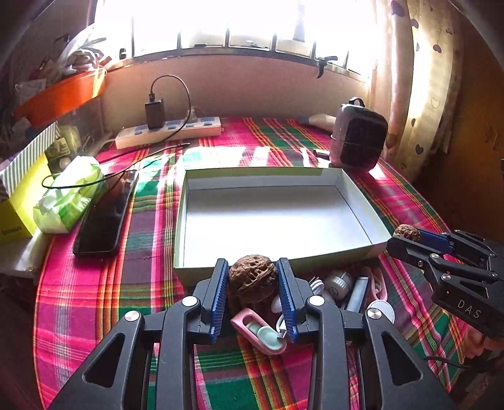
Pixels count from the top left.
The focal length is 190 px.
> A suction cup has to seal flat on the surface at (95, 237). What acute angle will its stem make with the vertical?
About 2 deg
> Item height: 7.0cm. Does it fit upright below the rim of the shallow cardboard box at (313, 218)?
No
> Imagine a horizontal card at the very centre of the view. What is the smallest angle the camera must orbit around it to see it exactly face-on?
About 47 deg
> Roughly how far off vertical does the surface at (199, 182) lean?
About 6 deg
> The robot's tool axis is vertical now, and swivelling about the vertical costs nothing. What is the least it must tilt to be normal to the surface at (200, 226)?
About 1 deg
